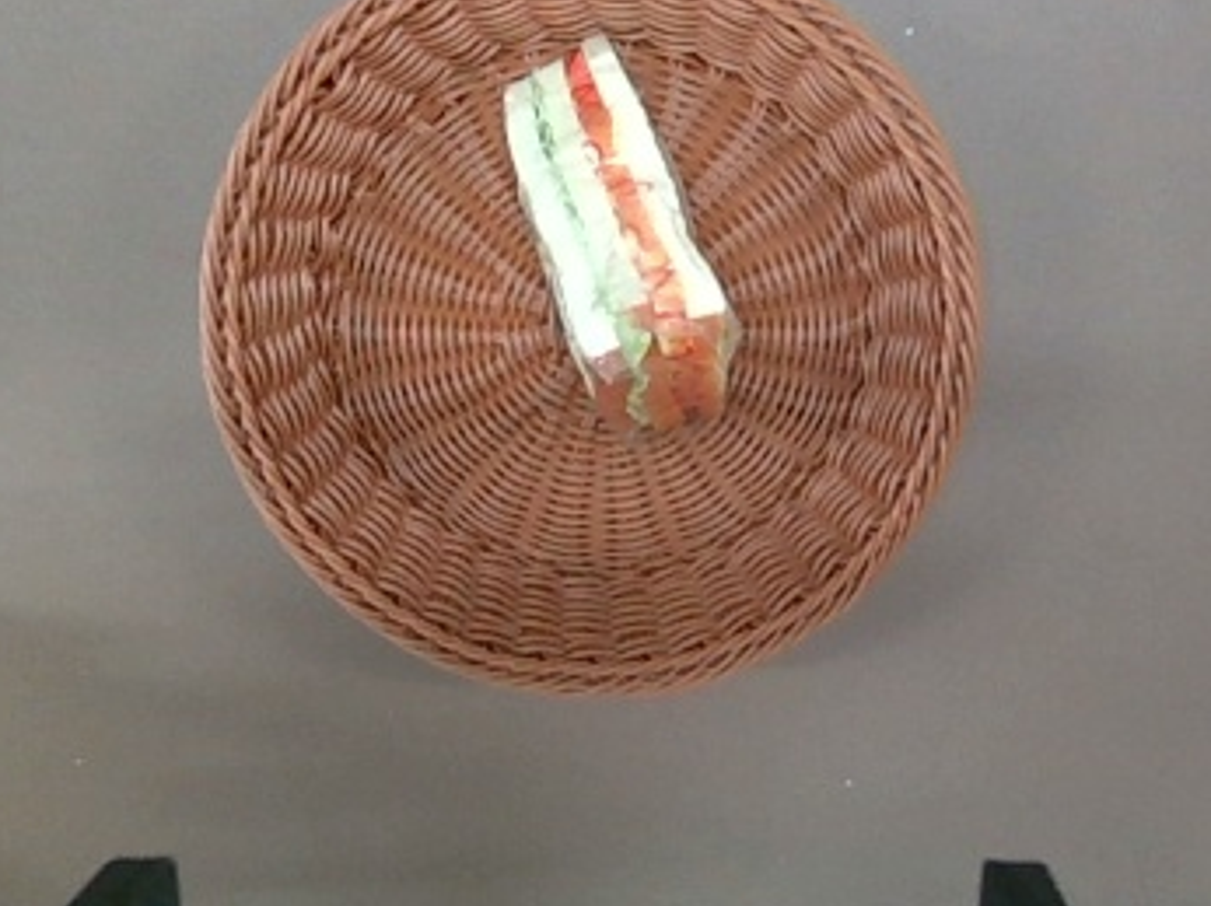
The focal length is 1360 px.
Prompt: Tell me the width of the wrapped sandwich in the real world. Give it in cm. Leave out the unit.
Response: 5.0

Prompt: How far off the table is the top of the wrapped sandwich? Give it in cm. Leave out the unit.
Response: 12.8

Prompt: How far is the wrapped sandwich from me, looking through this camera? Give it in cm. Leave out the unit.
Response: 44.1

